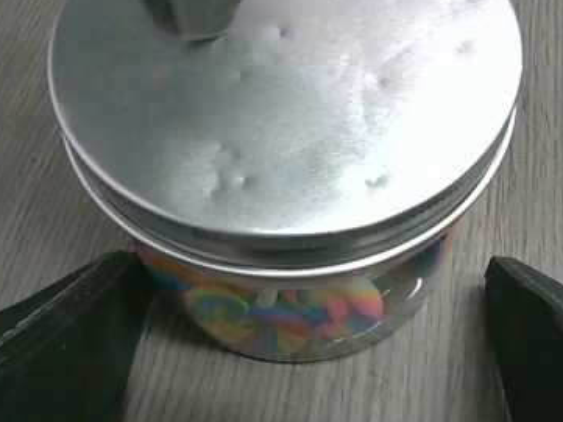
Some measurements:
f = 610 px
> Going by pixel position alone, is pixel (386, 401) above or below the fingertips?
Below
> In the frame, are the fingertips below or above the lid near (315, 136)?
Below
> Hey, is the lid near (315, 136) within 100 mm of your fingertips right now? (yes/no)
Yes
